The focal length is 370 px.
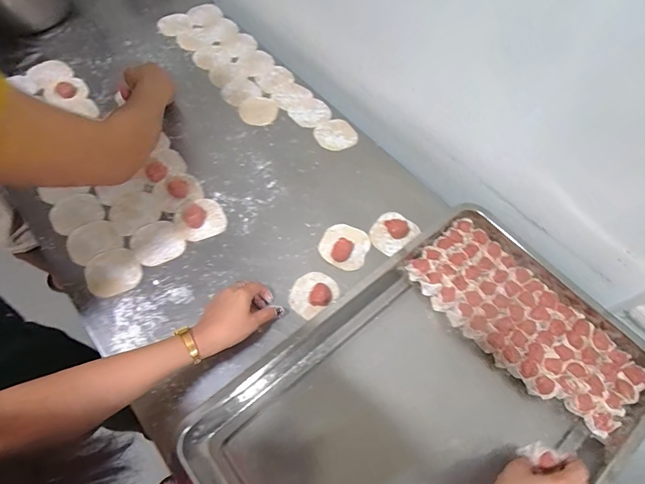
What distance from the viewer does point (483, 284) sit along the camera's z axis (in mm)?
568

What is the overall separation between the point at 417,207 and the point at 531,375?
34.2 centimetres

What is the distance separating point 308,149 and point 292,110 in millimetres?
104

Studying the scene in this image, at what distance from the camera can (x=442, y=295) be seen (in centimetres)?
55.9

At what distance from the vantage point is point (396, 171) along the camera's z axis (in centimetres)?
69.7

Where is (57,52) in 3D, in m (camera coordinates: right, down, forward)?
(-0.618, -0.440, 0.880)

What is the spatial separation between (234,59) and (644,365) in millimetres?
936

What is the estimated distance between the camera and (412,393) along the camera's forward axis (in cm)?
51.5

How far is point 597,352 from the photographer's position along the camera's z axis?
1.686ft

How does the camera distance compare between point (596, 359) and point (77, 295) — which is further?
point (77, 295)

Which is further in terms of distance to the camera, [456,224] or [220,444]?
[456,224]

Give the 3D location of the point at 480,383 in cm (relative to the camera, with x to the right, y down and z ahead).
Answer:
(23.2, 20.9, 52.4)

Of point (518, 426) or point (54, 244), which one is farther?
point (54, 244)

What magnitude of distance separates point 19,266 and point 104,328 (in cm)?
123.0

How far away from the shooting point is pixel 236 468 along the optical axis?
456mm

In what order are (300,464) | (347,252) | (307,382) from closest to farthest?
(300,464), (307,382), (347,252)

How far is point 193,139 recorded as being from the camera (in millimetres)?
731

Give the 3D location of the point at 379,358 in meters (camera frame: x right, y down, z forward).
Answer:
(0.085, 0.174, 0.536)

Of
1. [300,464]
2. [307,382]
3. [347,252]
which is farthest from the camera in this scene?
[347,252]

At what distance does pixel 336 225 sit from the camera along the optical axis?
2.103 ft

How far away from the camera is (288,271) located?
601 mm

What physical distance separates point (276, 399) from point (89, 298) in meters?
0.33

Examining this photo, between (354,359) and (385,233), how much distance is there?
22.3cm
